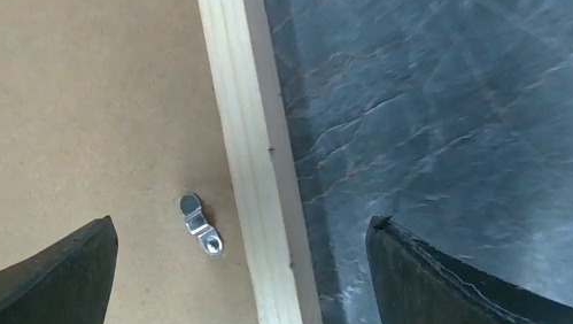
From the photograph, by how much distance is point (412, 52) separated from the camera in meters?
0.158

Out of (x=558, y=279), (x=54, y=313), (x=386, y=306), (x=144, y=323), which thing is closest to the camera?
(x=54, y=313)

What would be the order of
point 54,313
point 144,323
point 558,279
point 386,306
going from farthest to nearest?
point 144,323 → point 558,279 → point 386,306 → point 54,313

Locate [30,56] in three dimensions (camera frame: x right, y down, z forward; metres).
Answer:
(-0.099, -0.041, 0.185)

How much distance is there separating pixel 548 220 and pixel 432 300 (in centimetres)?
7.0

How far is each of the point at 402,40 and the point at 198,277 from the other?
0.340 ft

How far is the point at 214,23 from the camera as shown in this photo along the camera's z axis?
0.159m

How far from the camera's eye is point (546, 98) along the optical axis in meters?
0.149

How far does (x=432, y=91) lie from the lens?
15.7cm

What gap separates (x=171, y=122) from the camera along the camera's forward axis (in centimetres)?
16.9

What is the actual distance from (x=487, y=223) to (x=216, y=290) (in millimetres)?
90

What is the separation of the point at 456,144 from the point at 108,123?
119mm

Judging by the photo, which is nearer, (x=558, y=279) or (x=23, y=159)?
(x=558, y=279)

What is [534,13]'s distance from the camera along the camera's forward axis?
148mm

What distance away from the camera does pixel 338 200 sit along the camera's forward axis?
16.9 centimetres

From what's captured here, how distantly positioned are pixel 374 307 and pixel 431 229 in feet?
0.107

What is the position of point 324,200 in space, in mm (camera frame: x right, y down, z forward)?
(13, 13, 170)

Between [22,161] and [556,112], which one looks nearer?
[556,112]

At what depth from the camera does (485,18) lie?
0.151 meters

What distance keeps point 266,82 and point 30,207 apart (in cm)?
11.0

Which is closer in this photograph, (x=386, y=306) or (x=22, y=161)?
(x=386, y=306)

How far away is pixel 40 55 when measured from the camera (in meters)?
0.183

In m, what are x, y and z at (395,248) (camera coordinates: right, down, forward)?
(0.026, 0.021, 0.123)
